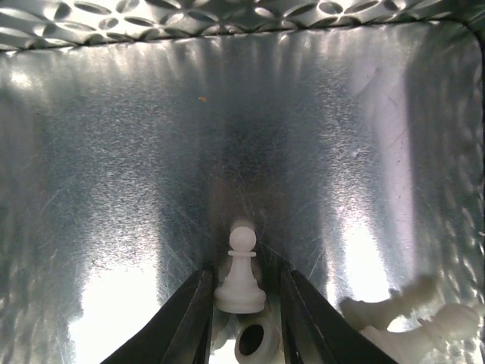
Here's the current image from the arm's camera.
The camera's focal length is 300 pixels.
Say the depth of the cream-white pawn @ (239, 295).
3.6 inches

